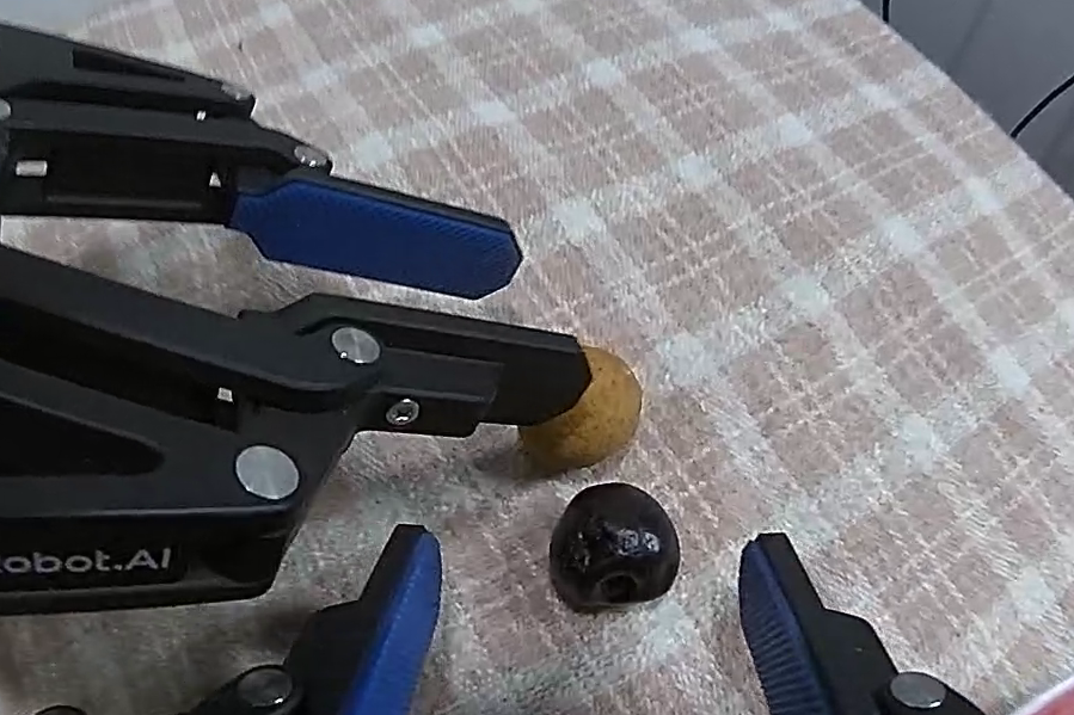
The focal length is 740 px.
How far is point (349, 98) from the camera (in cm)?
21.2
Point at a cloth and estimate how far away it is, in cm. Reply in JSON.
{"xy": [891, 353], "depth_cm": 17.8}
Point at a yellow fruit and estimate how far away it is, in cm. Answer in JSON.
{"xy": [600, 423], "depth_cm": 14.8}
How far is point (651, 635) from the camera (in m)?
0.143
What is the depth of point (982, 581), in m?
0.149
